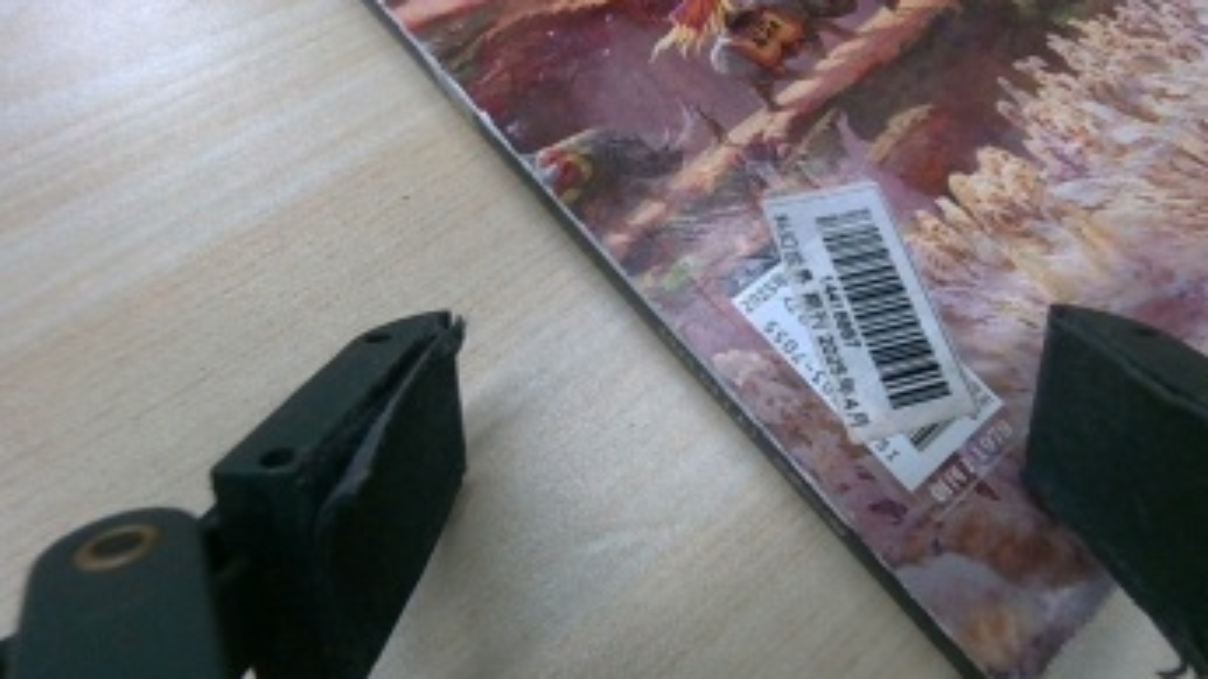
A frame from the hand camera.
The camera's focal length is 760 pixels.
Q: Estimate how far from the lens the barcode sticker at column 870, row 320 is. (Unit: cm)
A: Around 10.9 cm.
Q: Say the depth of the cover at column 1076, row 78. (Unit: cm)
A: Close to 13.3 cm.
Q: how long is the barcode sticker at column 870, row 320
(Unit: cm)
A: About 3.9 cm, I think.
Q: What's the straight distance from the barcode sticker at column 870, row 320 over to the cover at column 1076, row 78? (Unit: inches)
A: Roughly 2.5 in.
